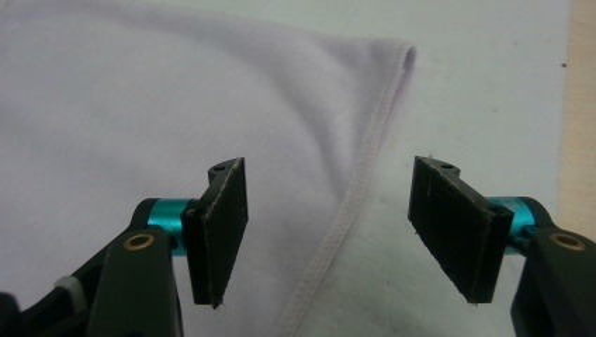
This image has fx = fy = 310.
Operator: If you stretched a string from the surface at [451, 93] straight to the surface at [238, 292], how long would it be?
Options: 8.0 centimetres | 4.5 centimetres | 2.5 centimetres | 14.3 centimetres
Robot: 14.3 centimetres
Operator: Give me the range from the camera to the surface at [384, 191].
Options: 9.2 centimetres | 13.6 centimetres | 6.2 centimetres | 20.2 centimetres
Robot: 13.6 centimetres
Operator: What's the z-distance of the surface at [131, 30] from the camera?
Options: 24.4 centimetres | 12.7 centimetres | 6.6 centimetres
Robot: 24.4 centimetres
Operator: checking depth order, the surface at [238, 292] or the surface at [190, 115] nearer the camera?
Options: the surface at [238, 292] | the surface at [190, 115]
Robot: the surface at [238, 292]
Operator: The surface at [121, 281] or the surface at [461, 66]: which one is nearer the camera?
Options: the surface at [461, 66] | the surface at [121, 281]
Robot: the surface at [121, 281]
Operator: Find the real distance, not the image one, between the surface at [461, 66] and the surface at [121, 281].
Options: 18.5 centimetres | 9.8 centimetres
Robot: 18.5 centimetres
